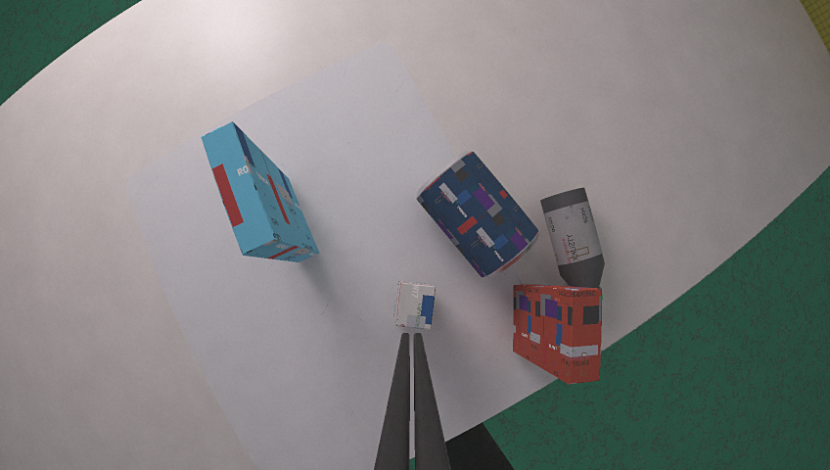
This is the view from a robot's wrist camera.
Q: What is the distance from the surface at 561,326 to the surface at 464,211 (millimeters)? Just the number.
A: 135
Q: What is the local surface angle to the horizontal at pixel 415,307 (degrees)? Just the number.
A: 0
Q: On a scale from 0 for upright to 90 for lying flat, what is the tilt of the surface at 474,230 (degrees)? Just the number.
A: 57
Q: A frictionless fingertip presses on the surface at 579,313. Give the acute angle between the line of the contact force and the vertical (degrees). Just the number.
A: 0
